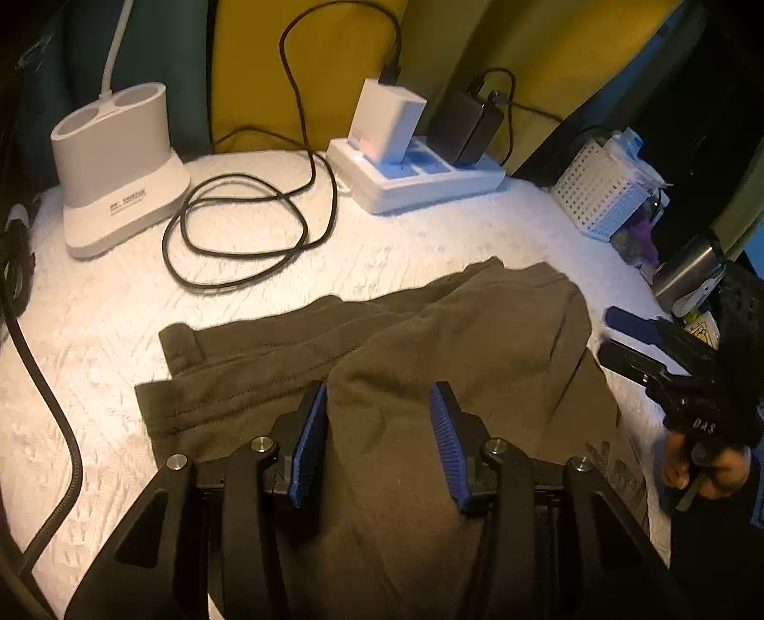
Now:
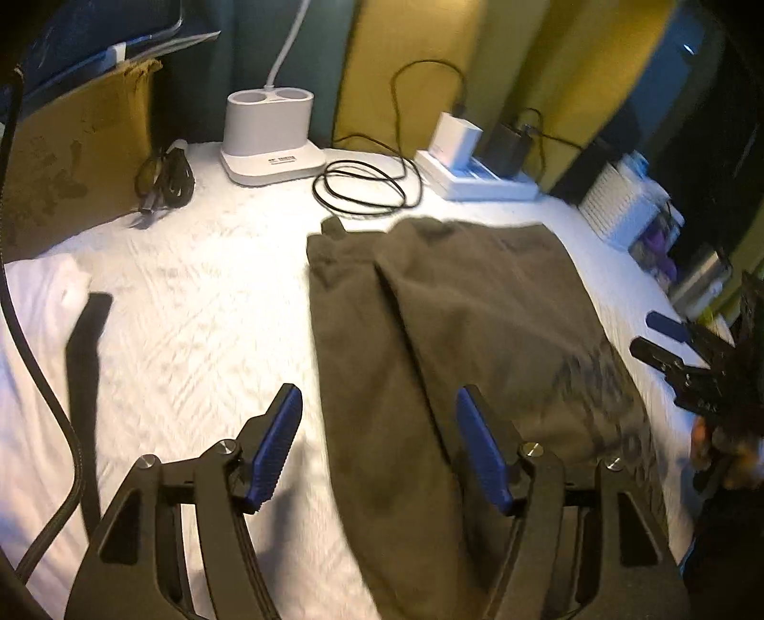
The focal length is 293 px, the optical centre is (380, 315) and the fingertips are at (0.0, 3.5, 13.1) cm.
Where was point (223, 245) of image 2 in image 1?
[55, 386]
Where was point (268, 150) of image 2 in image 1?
[114, 188]
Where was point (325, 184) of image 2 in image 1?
[182, 233]
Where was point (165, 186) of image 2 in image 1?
[6, 283]
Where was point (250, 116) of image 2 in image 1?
[80, 148]
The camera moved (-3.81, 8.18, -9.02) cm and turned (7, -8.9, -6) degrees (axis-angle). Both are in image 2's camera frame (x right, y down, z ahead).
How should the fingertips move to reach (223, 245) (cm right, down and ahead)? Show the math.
Match in image 1: (55, 386)
Lens distortion: too large to triangulate
Estimated depth ≈ 18.6 cm
Right of the camera ≈ -11.4 cm
Down from the camera ≈ -5.1 cm
From the fingertips = (right, down, depth) - fingertips = (-11.4, -5.1, 18.6) - (0.0, 3.5, 13.1) = (-11.4, -8.6, 5.5) cm
If I closed now, would that point be between the fingertips? no
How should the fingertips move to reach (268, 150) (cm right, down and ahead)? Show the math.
Match in image 1: (114, 188)
Lens distortion: too large to triangulate
Estimated depth ≈ 25.1 cm
Right of the camera ≈ -11.6 cm
Down from the camera ≈ -17.0 cm
From the fingertips = (right, down, depth) - fingertips = (-11.6, -17.0, 25.1) - (0.0, 3.5, 13.1) = (-11.6, -20.5, 12.0) cm
If I closed now, would that point be between the fingertips? no
